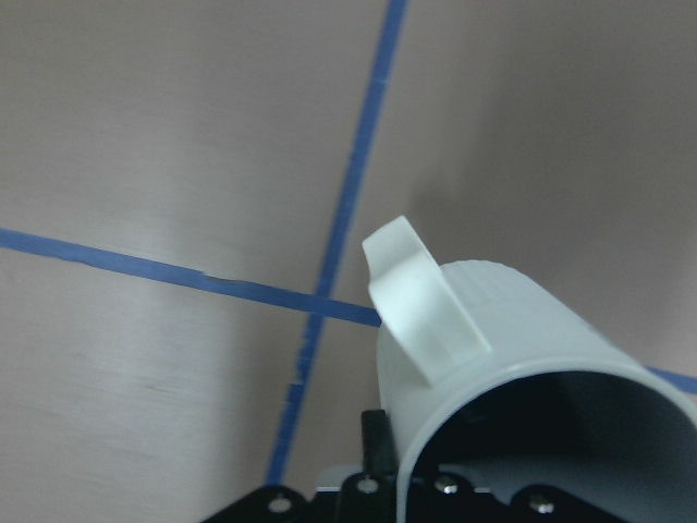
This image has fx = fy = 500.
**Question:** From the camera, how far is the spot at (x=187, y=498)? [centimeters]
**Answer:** 29.6 centimeters

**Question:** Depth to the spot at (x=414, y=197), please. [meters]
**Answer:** 0.277 meters

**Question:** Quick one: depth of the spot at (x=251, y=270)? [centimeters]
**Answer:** 27.8 centimeters

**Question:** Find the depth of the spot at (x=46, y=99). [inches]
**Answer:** 10.1 inches

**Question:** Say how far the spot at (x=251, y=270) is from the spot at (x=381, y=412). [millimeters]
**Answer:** 143 millimeters

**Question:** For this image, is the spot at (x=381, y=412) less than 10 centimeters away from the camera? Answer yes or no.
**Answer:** No

